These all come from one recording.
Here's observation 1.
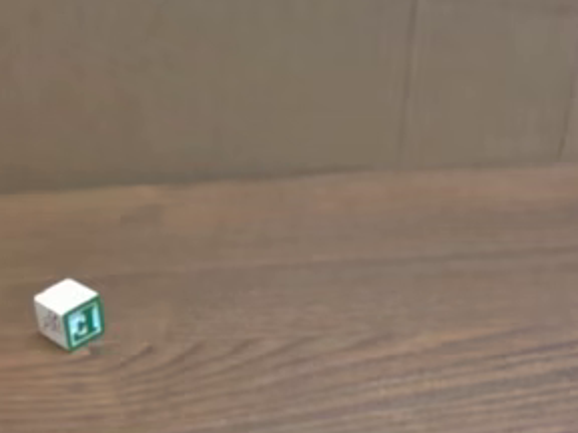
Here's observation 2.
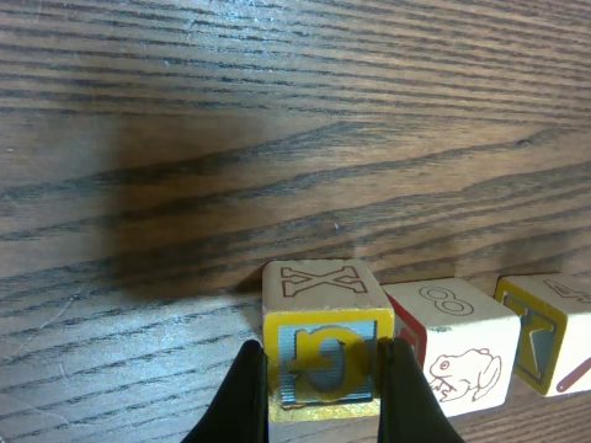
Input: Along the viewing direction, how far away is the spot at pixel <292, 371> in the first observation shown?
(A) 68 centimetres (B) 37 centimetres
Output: (B) 37 centimetres
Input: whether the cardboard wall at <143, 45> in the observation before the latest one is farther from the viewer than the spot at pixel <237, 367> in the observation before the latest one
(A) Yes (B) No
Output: (A) Yes
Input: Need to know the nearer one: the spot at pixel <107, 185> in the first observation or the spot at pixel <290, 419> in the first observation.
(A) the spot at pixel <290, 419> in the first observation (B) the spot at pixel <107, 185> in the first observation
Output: (A) the spot at pixel <290, 419> in the first observation
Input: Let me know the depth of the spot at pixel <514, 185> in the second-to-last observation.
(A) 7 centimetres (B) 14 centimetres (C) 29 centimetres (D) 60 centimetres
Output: (D) 60 centimetres
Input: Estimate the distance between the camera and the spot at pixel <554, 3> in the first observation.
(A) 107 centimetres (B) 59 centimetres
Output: (B) 59 centimetres
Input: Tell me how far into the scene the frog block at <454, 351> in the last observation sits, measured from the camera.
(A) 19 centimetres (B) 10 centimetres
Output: (B) 10 centimetres
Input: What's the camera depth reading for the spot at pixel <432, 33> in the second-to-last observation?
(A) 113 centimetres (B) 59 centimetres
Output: (B) 59 centimetres
